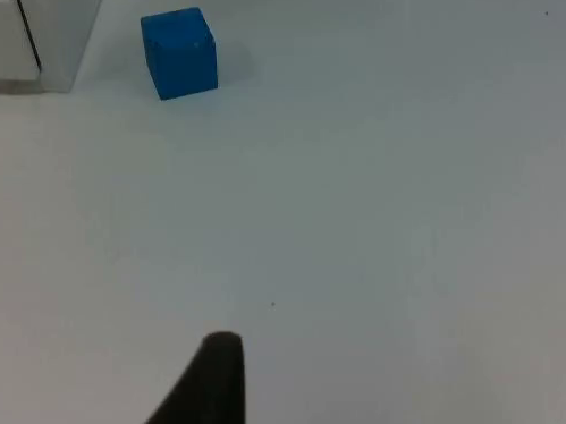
<question>To pick up the blue block at column 178, row 39, how wide is it across? [m]</question>
<answer>0.057 m.</answer>
<question>Tell me how far into the scene the blue block at column 178, row 39 sits, measured from the camera. [m]</question>
<answer>0.528 m.</answer>
